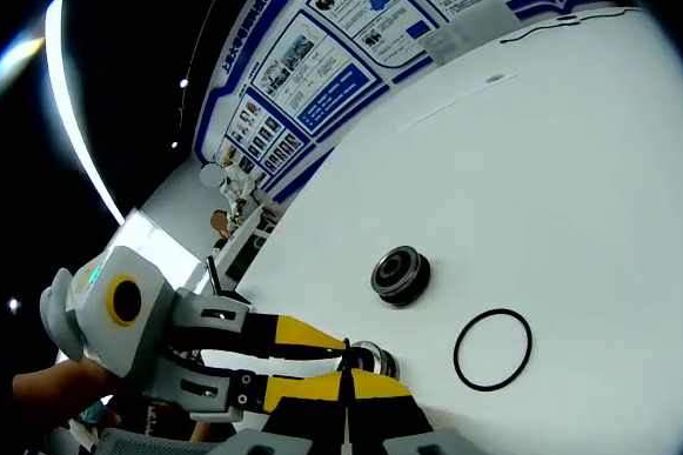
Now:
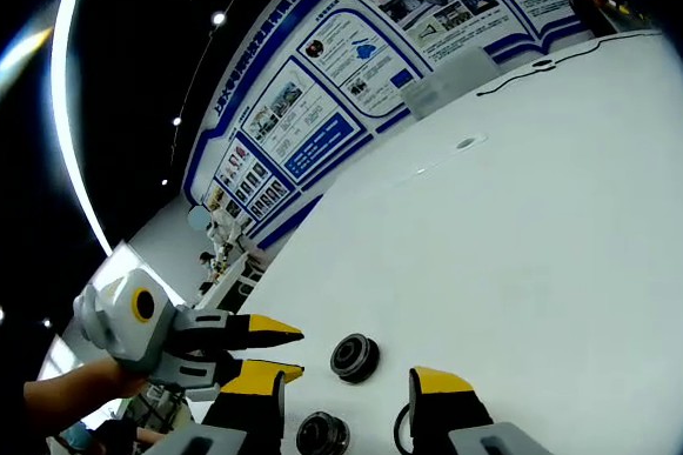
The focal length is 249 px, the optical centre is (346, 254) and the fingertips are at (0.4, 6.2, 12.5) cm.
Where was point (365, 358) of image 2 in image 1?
[416, 272]
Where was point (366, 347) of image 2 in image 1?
[416, 260]
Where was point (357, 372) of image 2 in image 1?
[407, 289]
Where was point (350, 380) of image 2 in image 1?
[397, 301]
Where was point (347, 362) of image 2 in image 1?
[393, 278]
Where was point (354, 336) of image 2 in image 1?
[400, 249]
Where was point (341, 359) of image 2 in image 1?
[385, 275]
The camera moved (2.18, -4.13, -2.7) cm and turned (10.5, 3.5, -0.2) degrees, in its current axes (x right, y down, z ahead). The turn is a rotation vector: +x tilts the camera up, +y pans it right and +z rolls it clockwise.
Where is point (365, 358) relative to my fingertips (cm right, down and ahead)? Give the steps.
Match in image 1: (416, 272)
Lens distortion: too large to triangulate
Depth ≈ 18.6 cm
Right of the camera ≈ 1.5 cm
Down from the camera ≈ 8.3 cm
Offset = (right, down, depth) − fingertips = (1.5, 8.3, 18.6) − (0.4, 6.2, 12.5) = (1.1, 2.1, 6.1) cm
Would the fingertips close on that exact spot? no
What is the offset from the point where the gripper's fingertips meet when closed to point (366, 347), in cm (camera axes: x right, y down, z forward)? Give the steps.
Match in image 1: (416, 260)
Lens distortion: too large to triangulate
Depth ≈ 19.3 cm
Right of the camera ≈ 1.6 cm
Down from the camera ≈ 7.6 cm
Offset = (right, down, depth) − fingertips = (1.6, 7.6, 19.3) − (0.4, 6.2, 12.5) = (1.2, 1.4, 6.8) cm
Would the fingertips close on that exact spot? no
